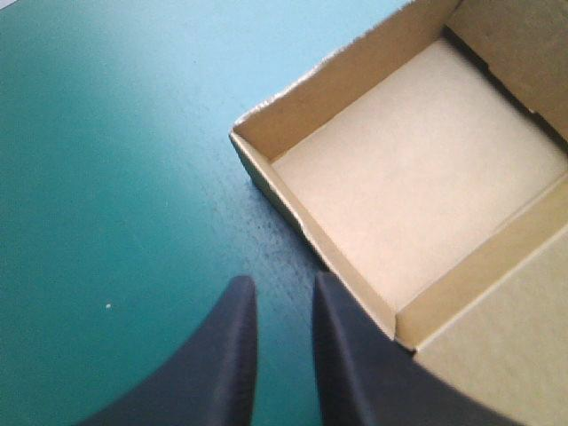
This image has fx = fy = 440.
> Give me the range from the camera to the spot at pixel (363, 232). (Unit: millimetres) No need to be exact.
about 397 mm
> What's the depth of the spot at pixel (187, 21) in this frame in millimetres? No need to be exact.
about 473 mm
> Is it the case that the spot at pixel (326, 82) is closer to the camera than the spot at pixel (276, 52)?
yes
